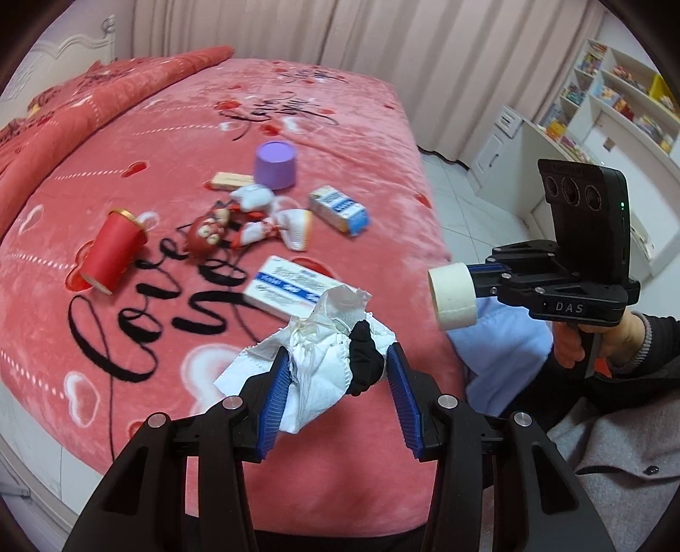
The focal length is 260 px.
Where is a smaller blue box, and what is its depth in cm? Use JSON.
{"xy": [338, 209], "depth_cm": 31.4}
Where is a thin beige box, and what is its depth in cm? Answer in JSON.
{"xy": [230, 181], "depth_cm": 33.1}
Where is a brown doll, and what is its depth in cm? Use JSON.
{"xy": [208, 232], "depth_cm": 25.9}
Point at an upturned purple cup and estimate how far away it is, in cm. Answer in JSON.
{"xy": [275, 164], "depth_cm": 30.7}
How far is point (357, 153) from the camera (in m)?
0.47
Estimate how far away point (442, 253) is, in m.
0.40
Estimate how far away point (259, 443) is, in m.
0.06
